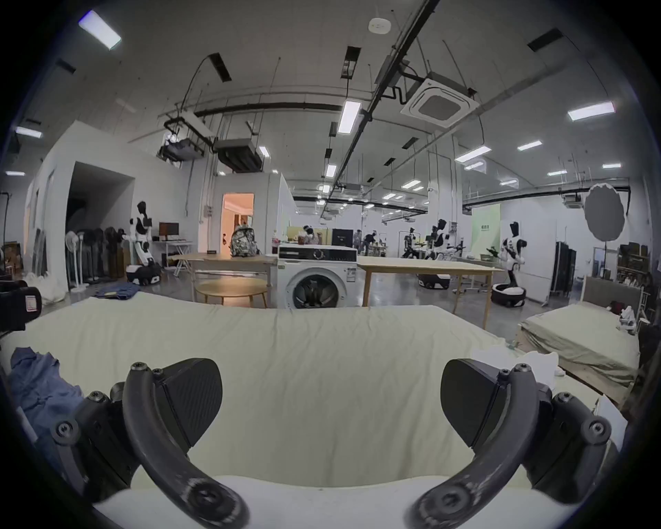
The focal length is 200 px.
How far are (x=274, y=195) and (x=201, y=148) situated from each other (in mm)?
2976

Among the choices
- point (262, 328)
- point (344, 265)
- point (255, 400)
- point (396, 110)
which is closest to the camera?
point (255, 400)

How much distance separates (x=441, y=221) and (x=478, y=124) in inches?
163.57

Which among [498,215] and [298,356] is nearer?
[298,356]

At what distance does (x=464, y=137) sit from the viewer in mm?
5086

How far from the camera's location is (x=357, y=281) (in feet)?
4.866

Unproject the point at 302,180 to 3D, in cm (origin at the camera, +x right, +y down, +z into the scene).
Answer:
(-128.3, -389.6, 851.0)

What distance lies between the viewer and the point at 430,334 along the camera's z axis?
2.164 ft

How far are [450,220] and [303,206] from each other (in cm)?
605.5

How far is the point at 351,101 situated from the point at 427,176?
17.922 feet

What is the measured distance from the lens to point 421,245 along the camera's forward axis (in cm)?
635.5

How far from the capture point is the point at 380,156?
323.15 inches

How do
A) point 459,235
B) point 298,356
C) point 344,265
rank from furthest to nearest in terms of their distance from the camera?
point 459,235
point 344,265
point 298,356

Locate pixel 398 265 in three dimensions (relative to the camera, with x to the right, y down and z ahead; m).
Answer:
(0.573, 0.006, 1.577)

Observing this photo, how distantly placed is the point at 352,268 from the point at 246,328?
37.37 inches

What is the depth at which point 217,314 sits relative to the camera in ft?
2.415

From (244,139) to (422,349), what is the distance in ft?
19.042

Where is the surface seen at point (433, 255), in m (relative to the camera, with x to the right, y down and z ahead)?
(2.375, -0.205, 4.113)

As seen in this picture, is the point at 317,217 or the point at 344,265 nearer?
the point at 344,265

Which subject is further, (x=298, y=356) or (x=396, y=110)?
(x=396, y=110)

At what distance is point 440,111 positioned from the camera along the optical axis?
2310mm

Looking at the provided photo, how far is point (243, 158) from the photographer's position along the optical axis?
4.746 meters

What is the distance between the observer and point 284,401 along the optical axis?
34.1 centimetres
